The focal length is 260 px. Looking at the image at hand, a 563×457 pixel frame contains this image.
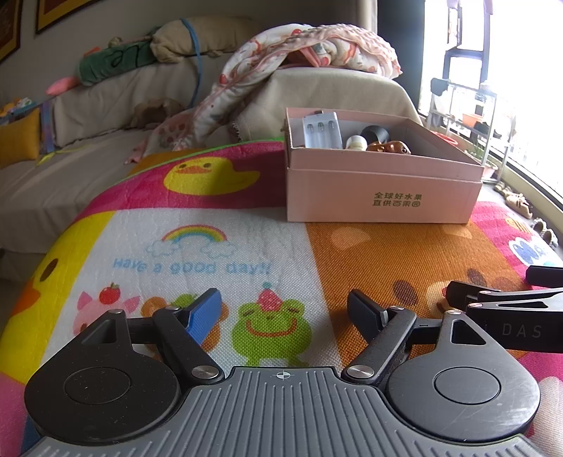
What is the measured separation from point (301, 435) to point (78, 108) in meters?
1.374

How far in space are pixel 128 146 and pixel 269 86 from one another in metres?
0.521

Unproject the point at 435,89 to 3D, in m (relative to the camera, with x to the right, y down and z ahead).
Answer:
(1.485, -1.382, 1.945)

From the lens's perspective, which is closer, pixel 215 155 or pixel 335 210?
pixel 335 210

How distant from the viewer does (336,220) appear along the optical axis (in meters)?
0.227

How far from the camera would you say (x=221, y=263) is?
187 mm

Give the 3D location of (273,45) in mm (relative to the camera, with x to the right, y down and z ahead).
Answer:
(-17, -390, 448)

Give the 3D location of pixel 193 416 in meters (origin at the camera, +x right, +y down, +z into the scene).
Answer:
(-0.019, 0.040, 0.044)

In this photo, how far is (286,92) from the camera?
397 mm

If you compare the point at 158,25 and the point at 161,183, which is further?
the point at 158,25

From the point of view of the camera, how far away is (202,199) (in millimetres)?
260

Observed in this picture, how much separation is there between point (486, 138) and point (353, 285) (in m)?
2.120

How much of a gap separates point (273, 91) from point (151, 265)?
0.342 m

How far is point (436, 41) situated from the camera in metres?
2.107

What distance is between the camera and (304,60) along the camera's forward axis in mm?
408

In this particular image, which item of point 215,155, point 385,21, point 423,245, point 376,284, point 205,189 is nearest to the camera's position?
point 376,284

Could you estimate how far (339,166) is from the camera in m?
0.197

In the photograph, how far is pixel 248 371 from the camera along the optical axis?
62 mm

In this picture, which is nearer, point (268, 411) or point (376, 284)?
point (268, 411)

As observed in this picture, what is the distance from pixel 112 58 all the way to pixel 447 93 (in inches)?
103.93

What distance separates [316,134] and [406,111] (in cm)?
22.0

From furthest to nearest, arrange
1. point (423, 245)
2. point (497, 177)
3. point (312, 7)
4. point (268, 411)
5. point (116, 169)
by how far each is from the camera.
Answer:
point (497, 177) → point (312, 7) → point (116, 169) → point (423, 245) → point (268, 411)

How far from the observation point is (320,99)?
1.336ft
